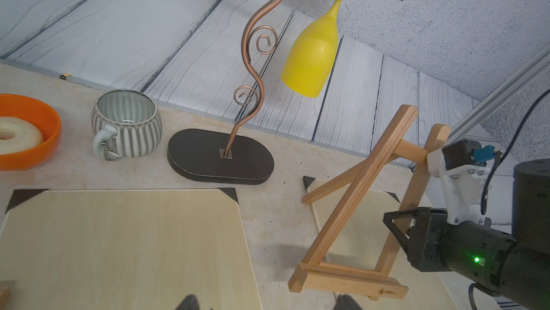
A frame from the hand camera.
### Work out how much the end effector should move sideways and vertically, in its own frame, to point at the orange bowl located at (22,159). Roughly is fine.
left: 30cm, then down: 2cm

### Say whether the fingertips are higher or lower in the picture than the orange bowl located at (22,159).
lower

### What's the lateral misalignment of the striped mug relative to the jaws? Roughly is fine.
left: 19cm

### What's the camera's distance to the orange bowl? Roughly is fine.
approximately 28cm

